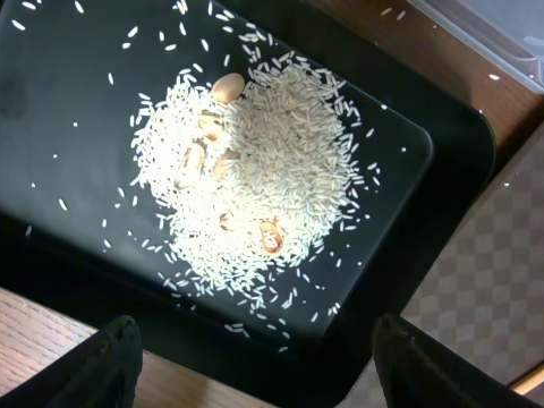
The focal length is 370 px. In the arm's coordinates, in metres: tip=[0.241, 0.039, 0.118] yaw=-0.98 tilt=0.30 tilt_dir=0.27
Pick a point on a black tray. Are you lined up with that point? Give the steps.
Black tray: at (2, 102)
Where the gripper would land: (232, 224)
Gap right in the image: about -0.124 m
Gap up in the image: about 0.069 m
Image right, in the arm's axes = (cos(yaw), sin(yaw)) = (cos(-0.98), sin(-0.98)) = (0.557, -0.830)
Image up, in the arm's axes = (-sin(yaw), cos(yaw)) = (0.830, 0.557)
Move = gap right * image right + gap up * image up = -0.124 * (0.557, -0.830) + 0.069 * (0.830, 0.557) = (-0.012, 0.141) m
Target = tip + move = (0.241, 0.039) + (-0.012, 0.141) = (0.229, 0.180) m
Distance to move = sqrt((-0.012)^2 + 0.141^2) = 0.142 m
Lined up (within 0.02 m)? 0.142 >= 0.02, so no
